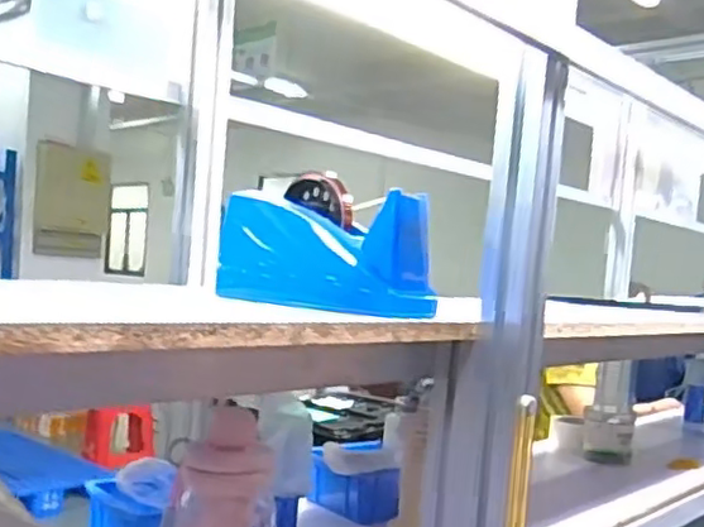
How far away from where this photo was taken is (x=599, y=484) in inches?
50.27

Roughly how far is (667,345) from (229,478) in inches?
32.85

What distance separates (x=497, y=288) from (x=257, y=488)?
247 millimetres

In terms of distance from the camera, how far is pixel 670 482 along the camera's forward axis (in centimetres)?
123.2

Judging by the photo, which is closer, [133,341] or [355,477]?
[133,341]

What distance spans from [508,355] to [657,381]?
2030mm

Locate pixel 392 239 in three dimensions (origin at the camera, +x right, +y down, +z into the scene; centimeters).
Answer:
(3.1, -1.8, 61.8)

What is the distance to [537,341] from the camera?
642 mm

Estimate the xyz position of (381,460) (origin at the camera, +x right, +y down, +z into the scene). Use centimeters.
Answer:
(3.4, 23.1, 90.4)

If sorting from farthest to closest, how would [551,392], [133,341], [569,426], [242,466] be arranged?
1. [551,392]
2. [569,426]
3. [242,466]
4. [133,341]

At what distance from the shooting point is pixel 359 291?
623 millimetres

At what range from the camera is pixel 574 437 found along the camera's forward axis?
139.5 centimetres

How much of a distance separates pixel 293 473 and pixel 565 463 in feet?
2.616

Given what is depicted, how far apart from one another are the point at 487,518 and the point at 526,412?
94 millimetres

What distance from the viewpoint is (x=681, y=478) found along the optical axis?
49.80 inches

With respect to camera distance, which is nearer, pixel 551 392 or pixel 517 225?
pixel 517 225

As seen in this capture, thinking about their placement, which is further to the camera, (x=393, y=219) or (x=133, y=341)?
(x=393, y=219)

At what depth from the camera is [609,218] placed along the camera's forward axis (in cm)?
176.0

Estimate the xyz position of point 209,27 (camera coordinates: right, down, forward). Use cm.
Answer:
(-16.3, -26.8, 89.2)

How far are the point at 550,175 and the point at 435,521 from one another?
1.000 feet

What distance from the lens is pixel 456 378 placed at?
0.656 meters

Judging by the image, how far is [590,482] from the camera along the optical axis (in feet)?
4.228

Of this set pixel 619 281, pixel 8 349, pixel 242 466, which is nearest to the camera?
pixel 8 349
